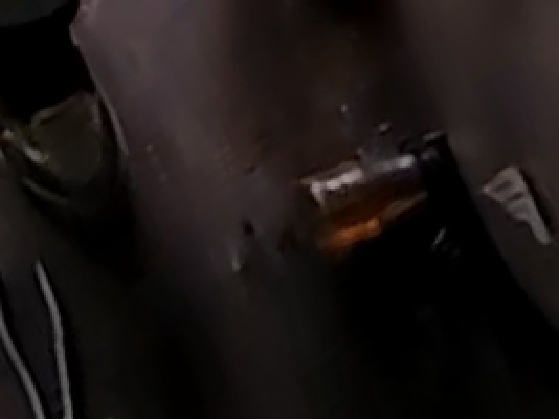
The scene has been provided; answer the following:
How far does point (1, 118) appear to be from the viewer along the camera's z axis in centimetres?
113.7

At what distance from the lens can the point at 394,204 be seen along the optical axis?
111.6 cm

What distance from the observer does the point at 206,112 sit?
118.3cm

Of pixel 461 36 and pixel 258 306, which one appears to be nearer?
pixel 461 36

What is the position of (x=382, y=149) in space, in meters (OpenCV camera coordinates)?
(0.089, -0.052, 1.148)

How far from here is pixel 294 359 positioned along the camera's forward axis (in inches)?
45.21

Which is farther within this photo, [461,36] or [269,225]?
[269,225]

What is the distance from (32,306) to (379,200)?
12.55 inches

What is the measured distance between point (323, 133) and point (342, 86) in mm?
45

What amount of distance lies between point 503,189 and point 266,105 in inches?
28.23

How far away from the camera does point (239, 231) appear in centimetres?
116.1

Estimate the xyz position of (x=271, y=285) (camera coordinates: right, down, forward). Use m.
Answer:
(-0.008, 0.067, 1.153)

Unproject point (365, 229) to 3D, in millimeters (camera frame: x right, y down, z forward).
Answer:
(72, 17, 1111)

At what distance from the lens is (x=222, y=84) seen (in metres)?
1.19

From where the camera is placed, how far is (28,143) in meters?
1.13

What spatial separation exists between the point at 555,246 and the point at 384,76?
0.72 metres

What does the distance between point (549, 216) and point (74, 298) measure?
28.81 inches

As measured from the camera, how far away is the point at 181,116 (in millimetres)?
1178

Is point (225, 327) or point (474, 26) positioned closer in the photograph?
point (474, 26)

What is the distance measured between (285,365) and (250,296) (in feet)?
0.22

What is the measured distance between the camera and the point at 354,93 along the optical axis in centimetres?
117.5
